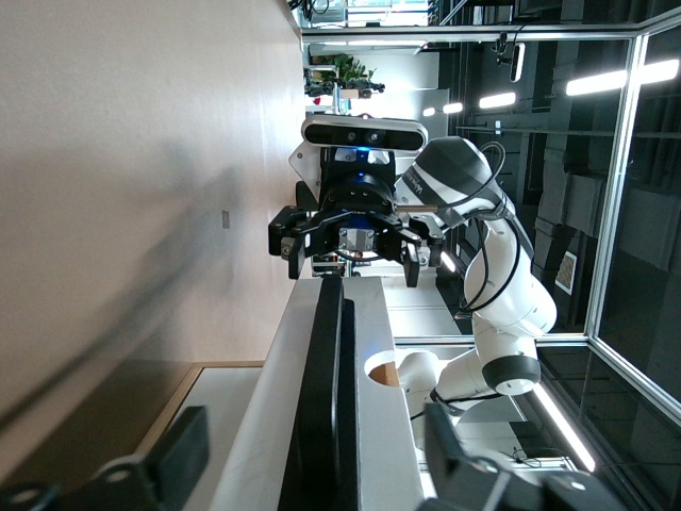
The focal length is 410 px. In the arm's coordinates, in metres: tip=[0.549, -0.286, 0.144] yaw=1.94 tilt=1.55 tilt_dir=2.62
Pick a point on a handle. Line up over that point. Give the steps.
Handle: at (325, 405)
Spot straight below the gripper: (299, 416)
Offset right in the image ≈ -0.008 m, ignoring height (the point only appears right of the landing spot because of the viewpoint)
Offset up in the image ≈ 0.002 m
Image right, in the arm's axes = (cos(yaw), sin(yaw)) = (cos(1.94), sin(1.94)) = (-0.361, 0.933)
Image up, in the arm's axes = (-sin(yaw), cos(yaw)) = (-0.933, -0.361)
Move = offset right × image right + offset up × image up = -0.008 × (-0.361, 0.933) + 0.002 × (-0.933, -0.361) = (0.001, -0.008) m
Goal = tip + move = (0.549, -0.286) + (0.001, -0.008) = (0.550, -0.294) m
Length of the move = √(0.001² + (-0.008)²) = 0.008 m
Lined up before the move (within 0.02 m)? 0.008 < 0.02, so yes
